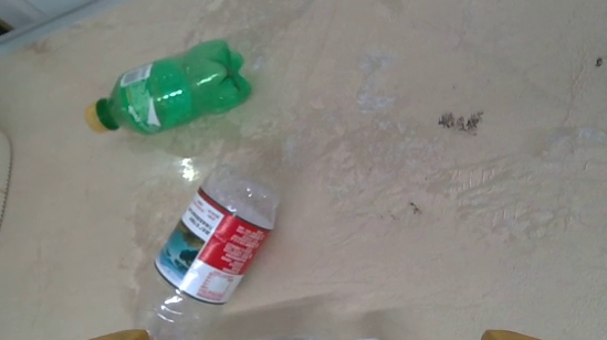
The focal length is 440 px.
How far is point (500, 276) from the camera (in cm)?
28.5
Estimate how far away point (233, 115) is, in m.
0.406
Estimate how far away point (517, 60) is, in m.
0.324
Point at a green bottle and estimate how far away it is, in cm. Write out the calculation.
Pixel: (163, 94)
Edges: (155, 61), (175, 125)
Apparent size = sqrt((175 - 155)^2 + (125 - 61)^2) = 67 px
True size: about 5.7 cm
Depth = focal length * true size / apparent size = 440 * 5.7 / 67 = 37.4 cm
